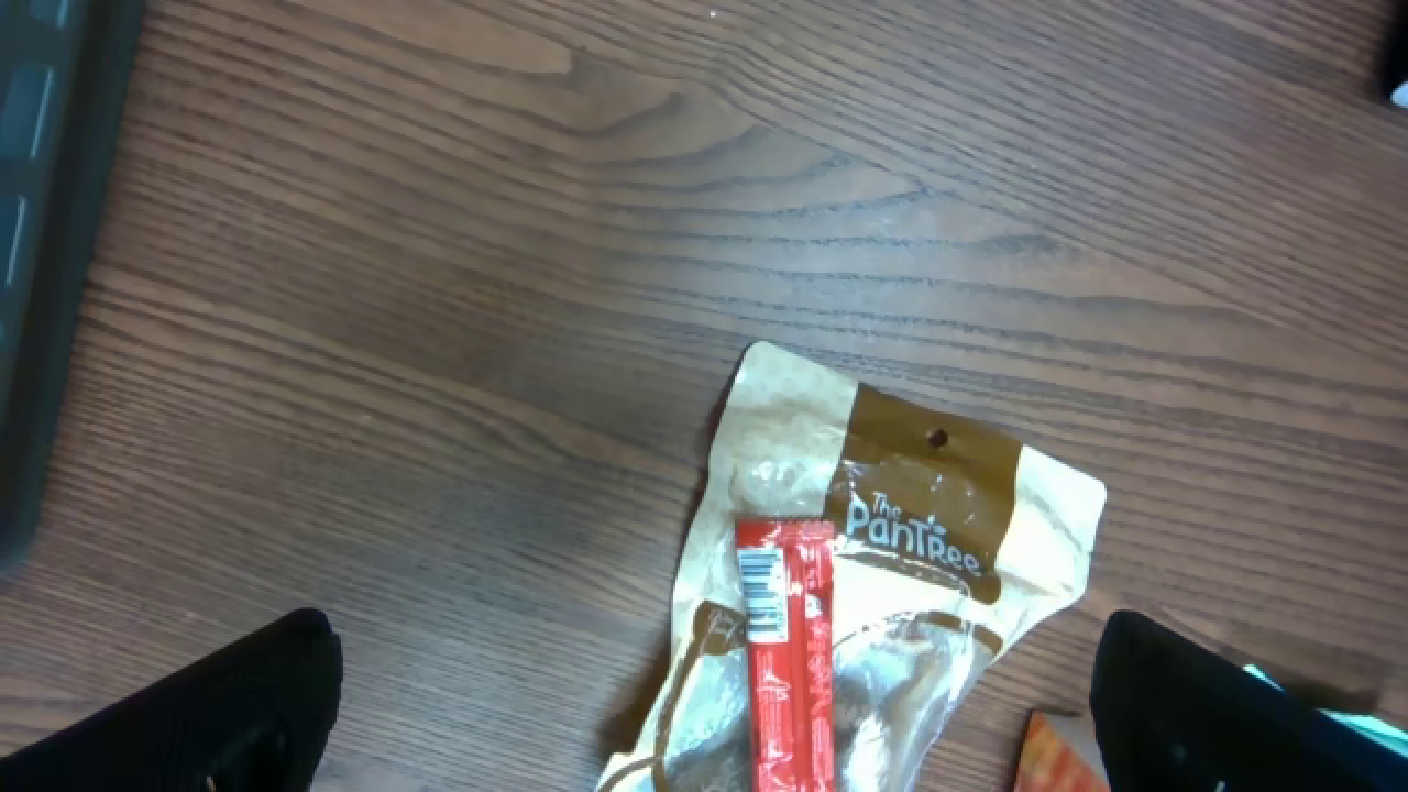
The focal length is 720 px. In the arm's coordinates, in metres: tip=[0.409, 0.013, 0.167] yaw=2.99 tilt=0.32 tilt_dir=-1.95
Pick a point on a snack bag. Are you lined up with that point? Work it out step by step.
Snack bag: pixel (881, 575)
Where the gripper would land: (669, 425)
Offset right in the picture ≈ 0.072 m
Offset up in the picture ≈ -0.048 m
Picture right, in the arm's axes = (cos(yaw), sin(yaw)) = (cos(2.99), sin(2.99)) = (-0.989, 0.151)
Picture up, in the arm's axes = (-sin(yaw), cos(yaw)) = (-0.151, -0.989)
Move = offset right × picture right + offset up × picture up = 0.072 × (-0.989, 0.151) + (-0.048) × (-0.151, -0.989) = (-0.064, 0.058) m
Target = tip + move = (0.409, 0.013) + (-0.064, 0.058) = (0.345, 0.071) m
Distance to move = √((-0.064)² + 0.058²) = 0.086 m
Lined up (within 0.02 m)? 0.086 ≥ 0.02, so no
